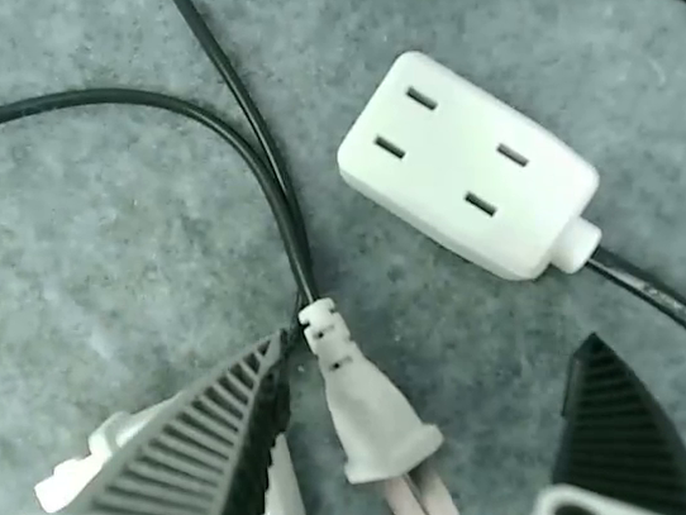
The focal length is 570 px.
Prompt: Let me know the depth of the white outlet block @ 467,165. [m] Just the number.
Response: 0.116

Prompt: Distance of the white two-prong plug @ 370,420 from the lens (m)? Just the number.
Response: 0.119

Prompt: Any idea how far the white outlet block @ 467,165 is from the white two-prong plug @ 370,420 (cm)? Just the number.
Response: 5.6

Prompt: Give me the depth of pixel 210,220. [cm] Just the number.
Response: 14.3

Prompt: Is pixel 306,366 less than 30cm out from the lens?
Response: yes

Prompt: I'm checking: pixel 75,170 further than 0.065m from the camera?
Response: yes

